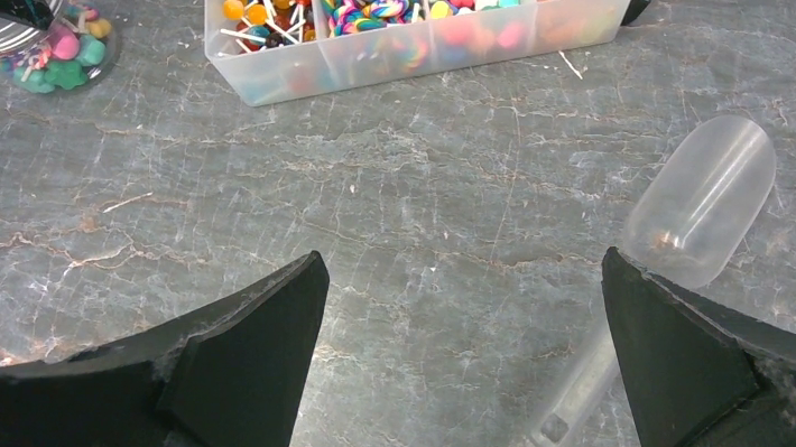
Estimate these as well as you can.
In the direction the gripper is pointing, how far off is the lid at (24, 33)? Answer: 7.9 inches
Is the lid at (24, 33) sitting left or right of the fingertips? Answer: left
